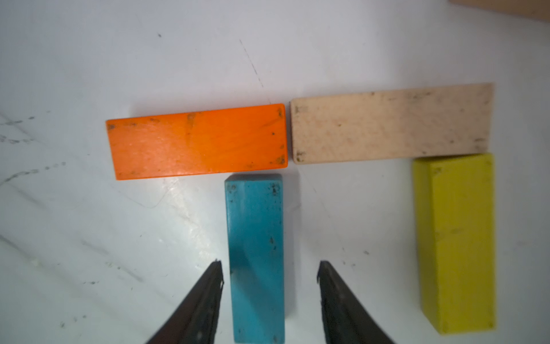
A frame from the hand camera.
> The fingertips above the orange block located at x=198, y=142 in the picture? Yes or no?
No.
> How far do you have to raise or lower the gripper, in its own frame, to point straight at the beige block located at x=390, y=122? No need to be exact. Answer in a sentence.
In the wrist view, the vertical jog that puts the tool tip in line with the beige block located at x=390, y=122 is 66 millimeters up.
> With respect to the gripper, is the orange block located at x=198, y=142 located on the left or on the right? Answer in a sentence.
To center on the orange block located at x=198, y=142, the arm must translate left.
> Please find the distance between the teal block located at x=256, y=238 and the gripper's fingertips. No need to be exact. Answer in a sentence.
The distance from the fingertips to the teal block located at x=256, y=238 is 18 millimeters.
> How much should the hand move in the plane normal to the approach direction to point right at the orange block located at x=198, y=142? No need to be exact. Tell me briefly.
It's 33 millimeters left and 57 millimeters up.
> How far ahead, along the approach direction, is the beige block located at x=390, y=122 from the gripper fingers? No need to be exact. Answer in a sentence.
Along where the gripper points, the separation between its tips and the beige block located at x=390, y=122 is 21 millimeters.
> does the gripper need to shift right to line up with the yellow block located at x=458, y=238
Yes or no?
Yes.
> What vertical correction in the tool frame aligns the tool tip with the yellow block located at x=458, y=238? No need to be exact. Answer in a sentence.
According to the wrist camera, the yellow block located at x=458, y=238 sits relative to the claw's center line at 15 millimeters up.
